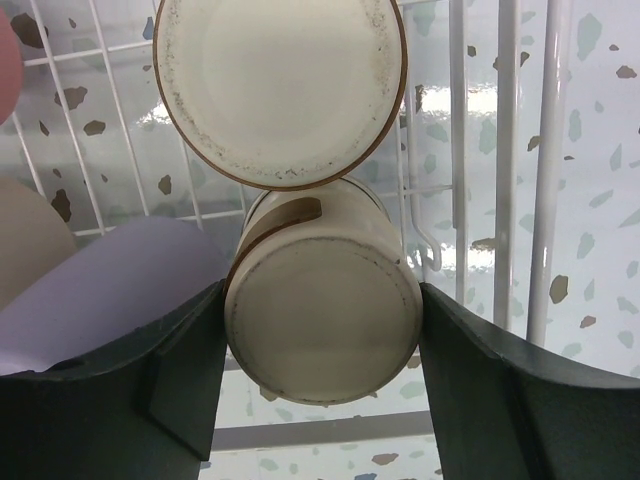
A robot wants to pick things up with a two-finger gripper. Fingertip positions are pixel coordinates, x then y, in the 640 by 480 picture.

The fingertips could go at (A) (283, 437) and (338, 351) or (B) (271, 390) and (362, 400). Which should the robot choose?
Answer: A

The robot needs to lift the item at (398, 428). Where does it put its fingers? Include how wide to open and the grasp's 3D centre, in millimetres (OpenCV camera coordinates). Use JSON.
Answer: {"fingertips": [[319, 372], [327, 417]], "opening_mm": 28, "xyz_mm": [-2, 75, 197]}

